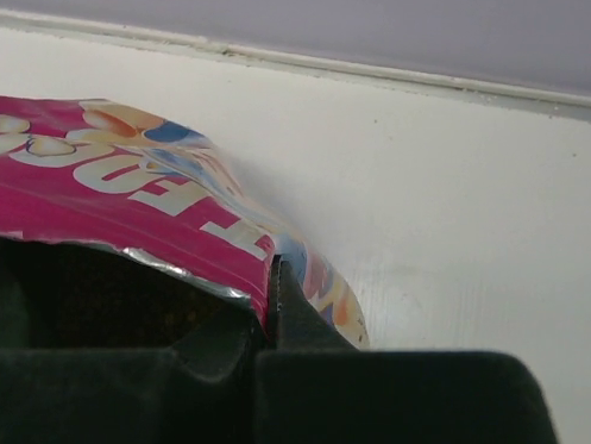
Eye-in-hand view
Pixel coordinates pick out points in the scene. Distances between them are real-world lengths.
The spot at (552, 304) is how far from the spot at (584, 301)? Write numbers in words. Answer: three centimetres
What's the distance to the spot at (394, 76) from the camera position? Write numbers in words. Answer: forty-six centimetres
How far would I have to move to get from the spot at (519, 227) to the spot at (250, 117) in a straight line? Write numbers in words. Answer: twenty-eight centimetres
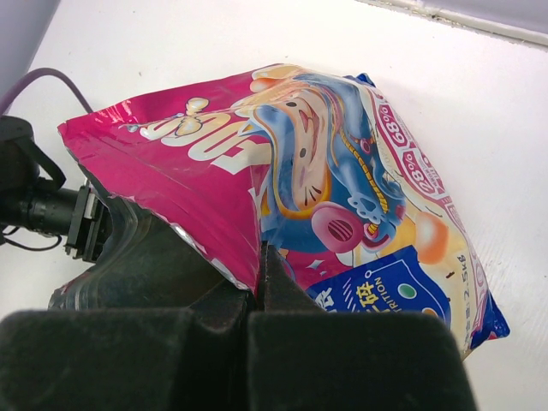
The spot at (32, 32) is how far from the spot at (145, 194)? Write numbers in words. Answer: seventy-two centimetres
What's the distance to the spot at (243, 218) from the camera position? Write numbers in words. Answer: twelve centimetres
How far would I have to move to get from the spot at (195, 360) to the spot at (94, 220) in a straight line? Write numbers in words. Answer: forty centimetres
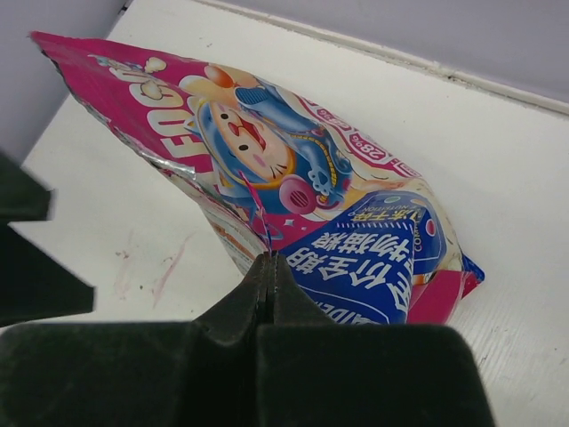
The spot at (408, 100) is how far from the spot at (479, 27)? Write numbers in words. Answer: eleven centimetres
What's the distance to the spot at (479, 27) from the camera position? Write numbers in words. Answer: thirty-eight centimetres
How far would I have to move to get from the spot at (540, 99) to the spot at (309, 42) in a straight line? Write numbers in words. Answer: thirty-one centimetres
